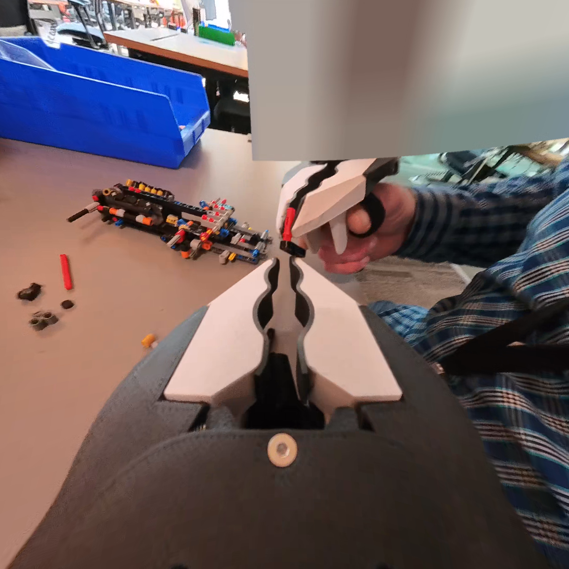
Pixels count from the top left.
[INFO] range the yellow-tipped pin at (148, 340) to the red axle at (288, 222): 5.7 in
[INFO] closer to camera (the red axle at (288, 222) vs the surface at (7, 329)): the red axle at (288, 222)
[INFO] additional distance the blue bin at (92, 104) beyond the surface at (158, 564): 11.5 in
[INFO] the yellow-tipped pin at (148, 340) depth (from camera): 7.4 in
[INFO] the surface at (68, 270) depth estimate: 8.7 in
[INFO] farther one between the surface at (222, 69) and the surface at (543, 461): the surface at (222, 69)
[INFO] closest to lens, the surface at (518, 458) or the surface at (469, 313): the surface at (518, 458)
